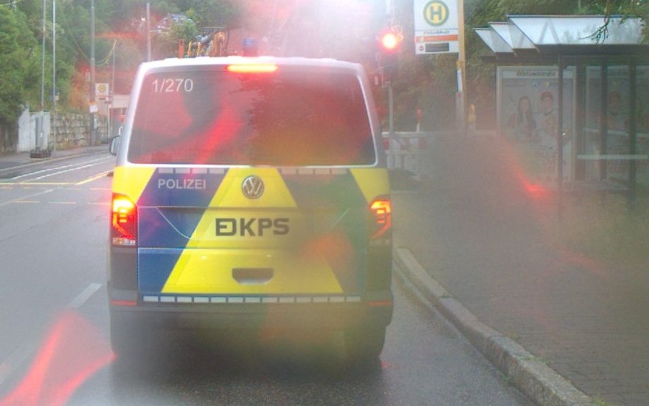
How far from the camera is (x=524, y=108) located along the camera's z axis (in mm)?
19335

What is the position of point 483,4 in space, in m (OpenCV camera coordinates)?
(3.96, -4.72, 28.80)

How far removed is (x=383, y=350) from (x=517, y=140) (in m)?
12.8

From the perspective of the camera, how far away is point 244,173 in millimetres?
6972

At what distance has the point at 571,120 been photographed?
1941 cm

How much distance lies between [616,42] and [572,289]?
563 centimetres

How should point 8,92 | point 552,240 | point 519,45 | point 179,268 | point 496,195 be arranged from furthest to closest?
1. point 8,92
2. point 496,195
3. point 519,45
4. point 552,240
5. point 179,268

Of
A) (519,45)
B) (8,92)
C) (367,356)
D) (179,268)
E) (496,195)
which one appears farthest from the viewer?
(8,92)

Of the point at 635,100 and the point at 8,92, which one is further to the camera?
the point at 8,92

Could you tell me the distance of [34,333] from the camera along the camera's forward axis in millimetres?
8361

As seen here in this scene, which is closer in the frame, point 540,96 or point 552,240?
point 552,240

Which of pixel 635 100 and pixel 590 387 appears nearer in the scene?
pixel 590 387

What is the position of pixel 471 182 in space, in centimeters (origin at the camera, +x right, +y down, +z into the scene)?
(240, -33, 1916)

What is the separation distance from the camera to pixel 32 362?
23.3 feet

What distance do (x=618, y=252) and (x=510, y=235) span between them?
2.17 meters

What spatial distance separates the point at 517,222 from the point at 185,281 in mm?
9849

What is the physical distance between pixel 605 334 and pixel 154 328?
3.20m

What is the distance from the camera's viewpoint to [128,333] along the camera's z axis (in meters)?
6.94

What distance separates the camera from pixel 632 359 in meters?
7.18

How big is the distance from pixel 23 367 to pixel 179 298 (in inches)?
45.1

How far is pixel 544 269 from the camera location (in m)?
11.6

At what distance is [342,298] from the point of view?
279 inches

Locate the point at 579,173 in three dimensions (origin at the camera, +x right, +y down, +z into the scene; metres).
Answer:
(4.21, -0.49, 19.46)
